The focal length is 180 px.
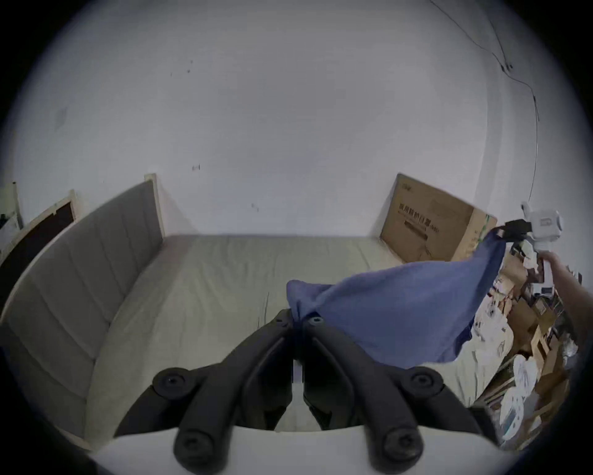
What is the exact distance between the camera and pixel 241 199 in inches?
36.25

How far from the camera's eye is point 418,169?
3.392ft

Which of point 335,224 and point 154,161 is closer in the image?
point 154,161

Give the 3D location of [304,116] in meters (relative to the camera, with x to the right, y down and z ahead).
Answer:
(0.042, -0.627, 0.762)

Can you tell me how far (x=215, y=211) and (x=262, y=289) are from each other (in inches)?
21.36

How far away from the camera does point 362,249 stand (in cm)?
103.9

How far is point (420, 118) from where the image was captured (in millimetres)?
825

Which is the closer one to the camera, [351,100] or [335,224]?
[351,100]

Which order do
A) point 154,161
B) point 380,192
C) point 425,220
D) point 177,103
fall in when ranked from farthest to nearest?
1. point 380,192
2. point 425,220
3. point 154,161
4. point 177,103

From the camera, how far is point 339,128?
32.48 inches

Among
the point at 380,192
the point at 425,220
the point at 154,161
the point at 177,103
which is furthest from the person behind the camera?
the point at 380,192

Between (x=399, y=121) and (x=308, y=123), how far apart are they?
24.27 inches

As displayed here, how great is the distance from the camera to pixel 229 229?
98.8cm

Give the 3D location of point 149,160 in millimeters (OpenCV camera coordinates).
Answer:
(-804, -427, 677)

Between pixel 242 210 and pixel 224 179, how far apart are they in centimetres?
20.2

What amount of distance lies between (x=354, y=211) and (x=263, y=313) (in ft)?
2.774

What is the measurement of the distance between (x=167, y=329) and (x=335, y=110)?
1.219 m

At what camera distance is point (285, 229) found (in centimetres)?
106.5

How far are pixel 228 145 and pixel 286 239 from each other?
614 mm

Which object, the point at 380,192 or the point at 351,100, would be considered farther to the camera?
the point at 380,192

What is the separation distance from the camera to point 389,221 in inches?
45.36

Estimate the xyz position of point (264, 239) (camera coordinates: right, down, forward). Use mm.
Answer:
(-186, 7, 1005)

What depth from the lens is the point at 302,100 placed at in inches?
28.24
